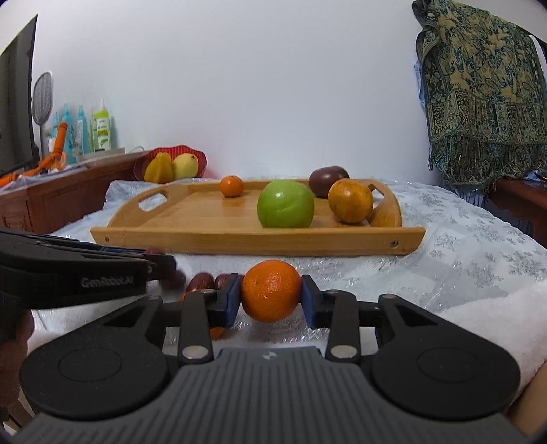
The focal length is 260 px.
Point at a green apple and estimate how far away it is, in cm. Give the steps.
Pixel: (285, 202)
Edges: (257, 203), (314, 204)
Apparent size = √((314 - 257)² + (204 - 203)²) = 57 px
True size ≈ 5.6 cm
Depth = focal length · true size / apparent size = 260 · 5.6 / 57 = 25.5 cm
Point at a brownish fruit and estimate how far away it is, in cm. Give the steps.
Pixel: (202, 279)
Edges: (189, 283), (214, 279)
Apparent size = √((214 - 189)² + (283 - 279)²) = 25 px
True size ≈ 2.0 cm
Depth = focal length · true size / apparent size = 260 · 2.0 / 25 = 20.8 cm
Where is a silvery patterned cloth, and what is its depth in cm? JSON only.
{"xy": [470, 255], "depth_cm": 20.7}
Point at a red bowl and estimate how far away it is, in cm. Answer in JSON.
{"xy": [137, 167], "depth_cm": 66.5}
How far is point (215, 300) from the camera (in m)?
0.10
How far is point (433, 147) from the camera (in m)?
0.62
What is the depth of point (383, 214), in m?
0.26
